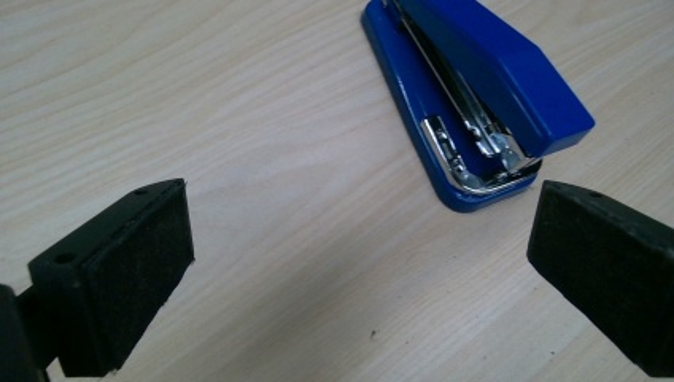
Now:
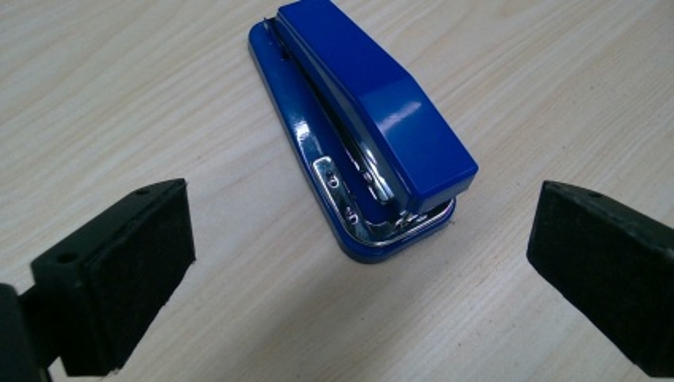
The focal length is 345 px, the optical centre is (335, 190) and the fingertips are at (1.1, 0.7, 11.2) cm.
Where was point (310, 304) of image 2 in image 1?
[411, 239]
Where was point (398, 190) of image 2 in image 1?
[526, 135]
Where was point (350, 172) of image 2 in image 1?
[457, 130]
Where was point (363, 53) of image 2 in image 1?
[491, 27]
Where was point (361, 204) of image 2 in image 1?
[465, 158]
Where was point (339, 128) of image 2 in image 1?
[452, 92]
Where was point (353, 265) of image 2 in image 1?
[447, 212]
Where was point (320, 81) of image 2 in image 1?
[446, 49]
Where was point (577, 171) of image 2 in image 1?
[637, 160]
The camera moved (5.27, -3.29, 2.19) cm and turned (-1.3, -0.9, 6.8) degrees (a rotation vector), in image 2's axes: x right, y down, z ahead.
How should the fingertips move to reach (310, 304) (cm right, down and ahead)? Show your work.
In image 1: (411, 239)
Lens distortion: small
Corrected for the turn = (411, 239) rotated by (1.3, 0.9, -6.8) degrees = (421, 222)
Disparity in x = 421 − 310 = 111 px
Pixels from centre = 421 − 335 = 86 px
Depth = (focal length × move right − pixels from centre × move ahead) / disparity = (345 × 5.27 − 86 × 2.19) / 111 = (1818.15 − 188.34) / 111 = 1629.81 / 111 = 14.7 cm
Right of the camera = (x − centre x) × depth / focal length = (310 − 335) × 14.7 / 345 = -1.1 cm
Down from the camera = (y − centre y) × depth / focal length = (304 − 190) × 14.7 / 345 = 4.9 cm
From the fingertips = (right, down, depth) − fingertips = (-1.1, 4.9, 14.7) − (1.1, 0.7, 11.2) = (-2.2, 4.2, 3.5) cm
Would closing now pinch that exact spot? no
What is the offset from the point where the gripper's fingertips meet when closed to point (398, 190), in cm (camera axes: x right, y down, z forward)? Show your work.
In image 1: (526, 135)
Lens distortion: small
Corrected for the turn = (526, 135) rotated by (1.3, 0.9, -6.8) degrees = (526, 104)
Disparity in x = 526 − 398 = 128 px
Pixels from centre = 526 − 335 = 191 px
Depth = (focal length × move right − pixels from centre × move ahead) / disparity = (345 × 5.27 − 191 × 2.19) / 128 = (1818.15 − 418.29) / 128 = 1399.86 / 128 = 10.9 cm
Right of the camera = (x − centre x) × depth / focal length = (398 − 335) × 10.9 / 345 = 2.0 cm
Down from the camera = (y − centre y) × depth / focal length = (190 − 190) × 10.9 / 345 = 0.0 cm
From the fingertips = (right, down, depth) − fingertips = (2.0, 0.0, 10.9) − (1.1, 0.7, 11.2) = (0.9, -0.7, -0.3) cm
Would closing now pinch that exact spot? yes
